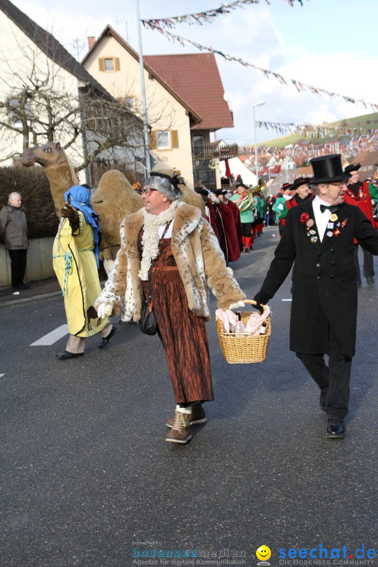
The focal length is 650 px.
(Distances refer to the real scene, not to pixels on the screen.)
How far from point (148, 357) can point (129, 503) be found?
11.6 feet

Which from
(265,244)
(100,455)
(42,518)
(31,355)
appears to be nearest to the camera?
(42,518)

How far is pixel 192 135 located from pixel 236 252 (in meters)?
38.2

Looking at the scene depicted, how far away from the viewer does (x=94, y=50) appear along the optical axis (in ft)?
130

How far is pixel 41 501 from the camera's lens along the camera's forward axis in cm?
378

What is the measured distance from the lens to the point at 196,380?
4.48 meters

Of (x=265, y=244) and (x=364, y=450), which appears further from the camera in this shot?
(x=265, y=244)

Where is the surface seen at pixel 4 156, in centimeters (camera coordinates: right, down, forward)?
(-796, -549, 2806)

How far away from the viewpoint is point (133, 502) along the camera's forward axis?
3637 millimetres

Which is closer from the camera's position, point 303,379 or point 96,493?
point 96,493

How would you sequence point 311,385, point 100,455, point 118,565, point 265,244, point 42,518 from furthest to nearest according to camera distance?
1. point 265,244
2. point 311,385
3. point 100,455
4. point 42,518
5. point 118,565

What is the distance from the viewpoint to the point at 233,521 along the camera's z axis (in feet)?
11.0

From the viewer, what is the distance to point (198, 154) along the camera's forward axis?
49.6 meters

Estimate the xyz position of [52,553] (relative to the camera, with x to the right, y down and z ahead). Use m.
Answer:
(-0.66, 1.32, 3.18)

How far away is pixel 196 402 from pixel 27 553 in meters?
1.63

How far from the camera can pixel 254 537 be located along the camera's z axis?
3.17 metres

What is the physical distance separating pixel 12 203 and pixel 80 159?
14.8 meters

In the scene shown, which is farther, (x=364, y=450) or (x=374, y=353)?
(x=374, y=353)

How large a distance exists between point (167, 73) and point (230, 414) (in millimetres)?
48318

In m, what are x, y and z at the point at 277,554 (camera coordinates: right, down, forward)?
(0.41, 1.26, 3.03)

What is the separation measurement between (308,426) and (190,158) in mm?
40509

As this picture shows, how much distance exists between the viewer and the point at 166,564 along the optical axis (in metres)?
3.00

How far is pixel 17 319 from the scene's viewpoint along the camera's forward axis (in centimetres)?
1020
